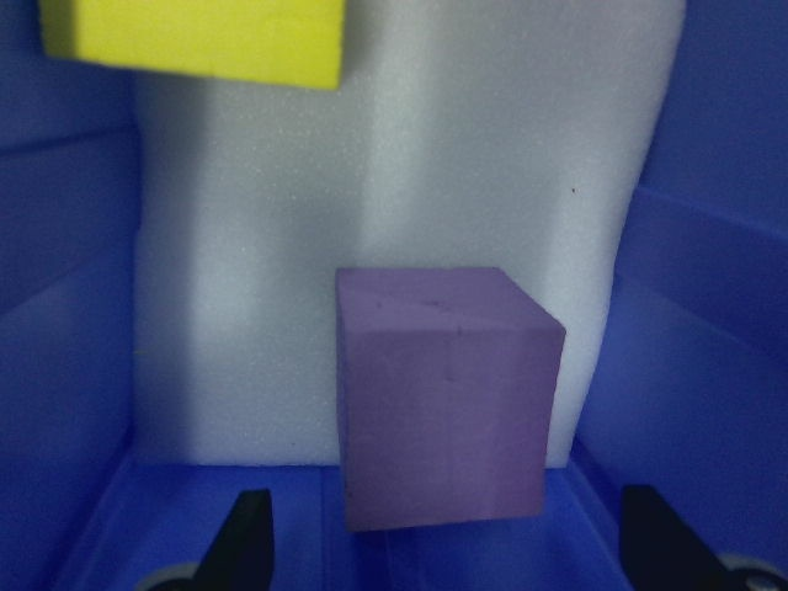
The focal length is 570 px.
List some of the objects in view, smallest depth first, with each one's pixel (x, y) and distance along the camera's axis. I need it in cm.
yellow block: [287, 42]; 12.3 cm
purple cube: [446, 378]; 15.6 cm
blue plastic bin: [688, 395]; 17.3 cm
white foam sheet: [514, 136]; 19.5 cm

